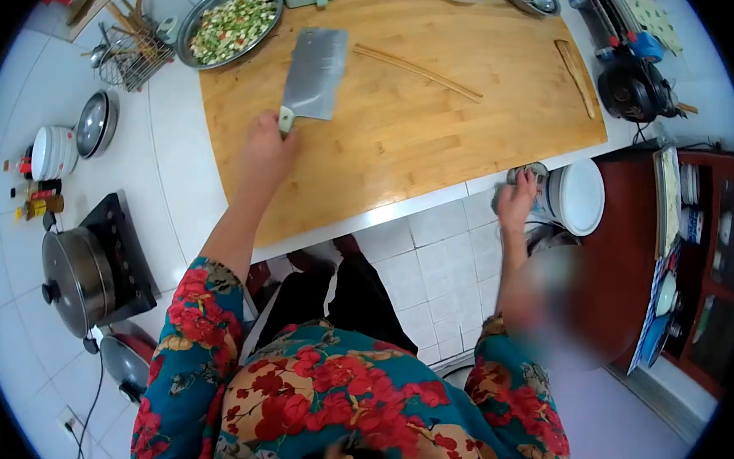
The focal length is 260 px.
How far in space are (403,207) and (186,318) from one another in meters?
0.378

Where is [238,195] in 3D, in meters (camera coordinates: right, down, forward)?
(-0.175, -0.047, 0.321)

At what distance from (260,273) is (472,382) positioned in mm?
1064

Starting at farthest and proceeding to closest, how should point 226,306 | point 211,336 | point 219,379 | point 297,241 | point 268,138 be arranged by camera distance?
1. point 297,241
2. point 268,138
3. point 226,306
4. point 211,336
5. point 219,379

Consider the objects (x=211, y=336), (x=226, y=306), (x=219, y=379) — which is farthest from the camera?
(x=226, y=306)

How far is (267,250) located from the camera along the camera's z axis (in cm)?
42.9

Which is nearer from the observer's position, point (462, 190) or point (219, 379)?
point (219, 379)

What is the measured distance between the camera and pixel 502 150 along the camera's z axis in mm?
435

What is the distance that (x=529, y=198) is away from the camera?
432 millimetres

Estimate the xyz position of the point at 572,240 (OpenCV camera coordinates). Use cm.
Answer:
(99.9, 5.3, 96.6)

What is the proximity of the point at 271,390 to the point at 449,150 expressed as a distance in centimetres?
44.1

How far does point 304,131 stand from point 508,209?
38.8cm

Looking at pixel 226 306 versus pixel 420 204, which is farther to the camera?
pixel 420 204

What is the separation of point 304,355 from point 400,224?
1.024 m

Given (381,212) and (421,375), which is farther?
(381,212)

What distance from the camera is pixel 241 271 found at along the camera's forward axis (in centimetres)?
27.7

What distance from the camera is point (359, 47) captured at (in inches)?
15.17

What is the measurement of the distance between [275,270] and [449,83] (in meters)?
1.133

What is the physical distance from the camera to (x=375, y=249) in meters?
1.233

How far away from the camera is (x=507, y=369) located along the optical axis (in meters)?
0.251

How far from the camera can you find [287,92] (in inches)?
14.98

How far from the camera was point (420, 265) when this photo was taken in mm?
1269

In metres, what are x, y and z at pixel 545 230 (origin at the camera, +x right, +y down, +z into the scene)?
(0.946, 0.003, 1.134)
